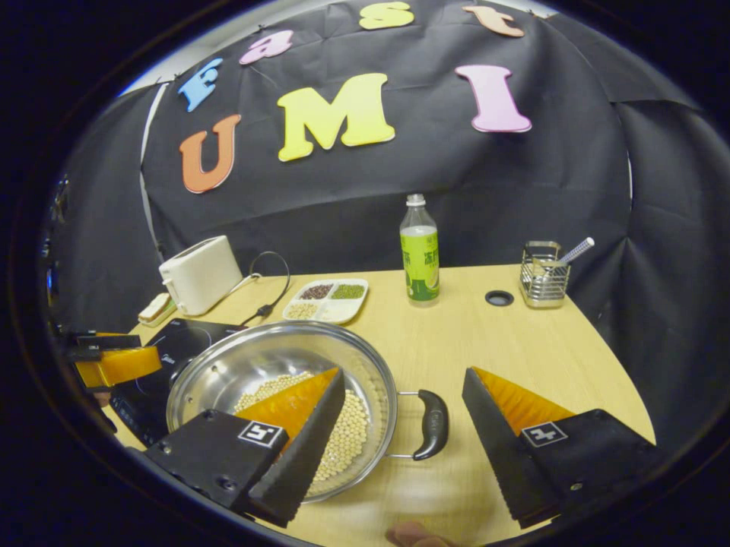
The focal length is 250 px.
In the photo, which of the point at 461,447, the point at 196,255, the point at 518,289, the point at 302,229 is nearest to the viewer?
the point at 461,447

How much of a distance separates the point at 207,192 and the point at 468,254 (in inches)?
35.75

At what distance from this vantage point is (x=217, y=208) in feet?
2.38

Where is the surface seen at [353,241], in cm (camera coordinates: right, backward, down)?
(-3.6, -70.3, -10.6)

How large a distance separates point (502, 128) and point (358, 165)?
412mm

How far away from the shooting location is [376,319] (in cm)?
41.2

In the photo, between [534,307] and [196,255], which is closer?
[534,307]

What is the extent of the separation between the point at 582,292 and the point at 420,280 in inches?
26.68

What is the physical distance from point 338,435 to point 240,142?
89.4 centimetres

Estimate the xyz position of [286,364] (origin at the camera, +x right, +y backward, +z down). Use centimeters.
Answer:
(-10.7, -29.0, 13.3)

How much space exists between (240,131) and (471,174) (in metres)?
0.75

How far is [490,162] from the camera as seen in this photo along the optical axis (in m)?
0.52

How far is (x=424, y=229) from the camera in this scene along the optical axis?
1.196ft

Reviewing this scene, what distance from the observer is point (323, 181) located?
0.65m

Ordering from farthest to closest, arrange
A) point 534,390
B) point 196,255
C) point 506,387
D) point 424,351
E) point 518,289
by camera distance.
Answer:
1. point 196,255
2. point 518,289
3. point 424,351
4. point 534,390
5. point 506,387

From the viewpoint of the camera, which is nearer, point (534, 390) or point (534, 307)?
point (534, 390)

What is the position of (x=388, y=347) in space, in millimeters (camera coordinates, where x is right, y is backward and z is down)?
(33, -341, 123)

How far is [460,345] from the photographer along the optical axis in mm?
313

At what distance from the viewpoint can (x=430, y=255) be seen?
1.236 ft

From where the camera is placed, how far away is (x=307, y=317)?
433mm

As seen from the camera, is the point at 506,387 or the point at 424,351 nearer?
the point at 506,387

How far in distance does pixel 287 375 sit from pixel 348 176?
1.887ft

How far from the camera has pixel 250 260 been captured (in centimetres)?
80.1
